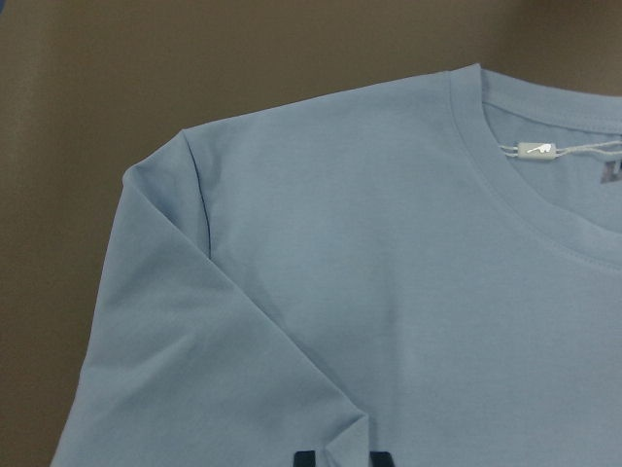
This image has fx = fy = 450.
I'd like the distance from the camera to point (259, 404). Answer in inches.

7.8

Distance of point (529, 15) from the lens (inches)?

10.5

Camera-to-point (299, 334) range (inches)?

8.2

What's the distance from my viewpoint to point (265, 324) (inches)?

8.3

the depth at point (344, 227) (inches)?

8.9

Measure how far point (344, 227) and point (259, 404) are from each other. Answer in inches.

3.6

